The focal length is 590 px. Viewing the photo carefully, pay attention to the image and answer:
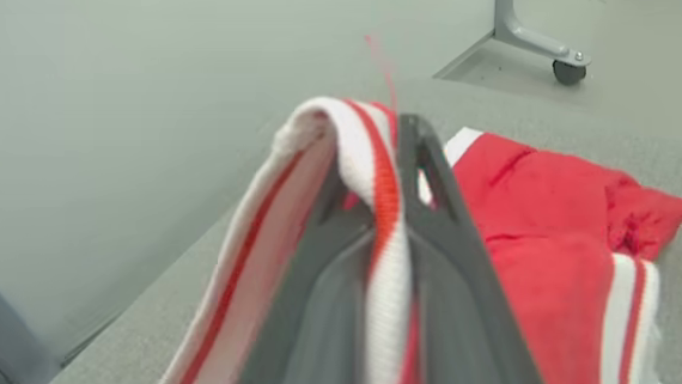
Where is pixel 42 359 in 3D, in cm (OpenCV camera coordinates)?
(-33.4, 18.5, 69.8)

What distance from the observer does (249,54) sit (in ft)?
2.480

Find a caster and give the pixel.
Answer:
(570, 73)

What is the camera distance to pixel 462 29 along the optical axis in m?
1.104

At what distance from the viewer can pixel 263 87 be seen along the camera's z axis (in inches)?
31.87

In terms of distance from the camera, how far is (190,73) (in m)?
0.706

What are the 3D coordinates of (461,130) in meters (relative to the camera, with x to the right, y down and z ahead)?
(0.097, -0.050, 0.470)

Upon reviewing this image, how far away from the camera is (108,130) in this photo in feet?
2.141

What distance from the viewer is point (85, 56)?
0.596 meters

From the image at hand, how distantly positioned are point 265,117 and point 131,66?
230 mm

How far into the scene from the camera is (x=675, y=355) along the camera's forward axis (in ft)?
1.108

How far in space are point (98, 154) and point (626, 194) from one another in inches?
20.94

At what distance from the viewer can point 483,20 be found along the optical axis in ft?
3.787
